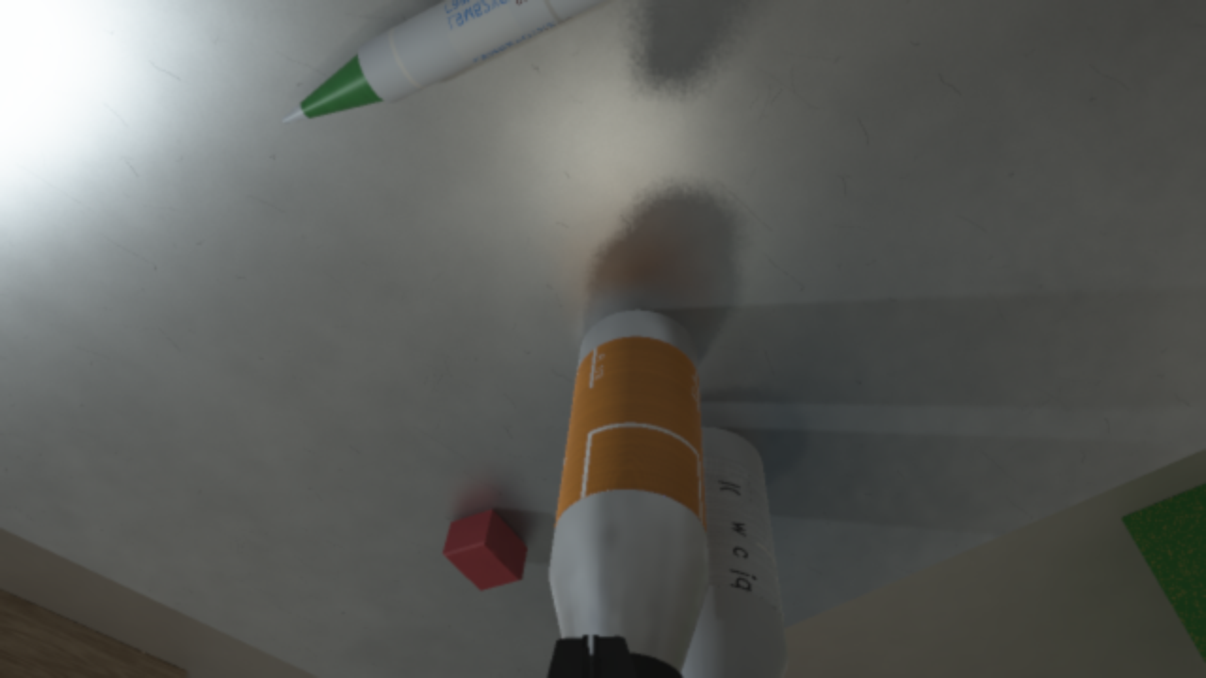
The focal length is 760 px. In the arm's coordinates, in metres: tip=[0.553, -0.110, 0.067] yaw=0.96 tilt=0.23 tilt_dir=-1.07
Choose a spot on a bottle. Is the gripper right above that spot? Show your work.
Bottle: at (634, 494)
Where the gripper would land: (623, 262)
Gap right in the picture ≈ 0.007 m
Gap up in the picture ≈ -0.020 m
Picture right, in the arm's axes = (cos(yaw), sin(yaw)) = (cos(0.96), sin(0.96)) = (0.574, 0.819)
Picture up, in the arm's axes = (-sin(yaw), cos(yaw)) = (-0.819, 0.574)
Move = gap right · picture right + gap up · picture up = 0.007 · (0.574, 0.819) + (-0.020) · (-0.819, 0.574) = (0.020, -0.006) m
Target = tip + move = (0.553, -0.110) + (0.020, -0.006) = (0.573, -0.116) m
Distance to move = √(0.020² + (-0.006)²) = 0.021 m
Lined up (within 0.02 m)? 0.021 ≥ 0.02, so no
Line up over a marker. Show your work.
Marker: at (432, 49)
Where the gripper would land: (623, 262)
Gap right in the picture ≈ -0.050 m
Gap up in the picture ≈ 0.073 m
Picture right, in the arm's axes = (cos(yaw), sin(yaw)) = (cos(0.96), sin(0.96)) = (0.574, 0.819)
Picture up, in the arm's axes = (-sin(yaw), cos(yaw)) = (-0.819, 0.574)
Move = gap right · picture right + gap up · picture up = -0.050 · (0.574, 0.819) + 0.073 · (-0.819, 0.574) = (-0.088, 0.001) m
Target = tip + move = (0.553, -0.110) + (-0.088, 0.001) = (0.465, -0.109) m
Distance to move = √((-0.088)² + 0.001²) = 0.088 m
Lined up before moving (within 0.02 m)? 0.088 ≥ 0.02, so no
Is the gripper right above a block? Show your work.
Block: at (485, 550)
Where the gripper would land: (623, 262)
Gap right in the picture ≈ -0.057 m
Gap up in the picture ≈ -0.137 m
Picture right, in the arm's axes = (cos(yaw), sin(yaw)) = (cos(0.96), sin(0.96)) = (0.574, 0.819)
Picture up, in the arm's axes = (-sin(yaw), cos(yaw)) = (-0.819, 0.574)
Move = gap right · picture right + gap up · picture up = -0.057 · (0.574, 0.819) + (-0.137) · (-0.819, 0.574) = (0.079, -0.125) m
Target = tip + move = (0.553, -0.110) + (0.079, -0.125) = (0.632, -0.235) m
Distance to move = √(0.079² + (-0.125)²) = 0.148 m
Lined up (within 0.02 m)? 0.148 ≥ 0.02, so no
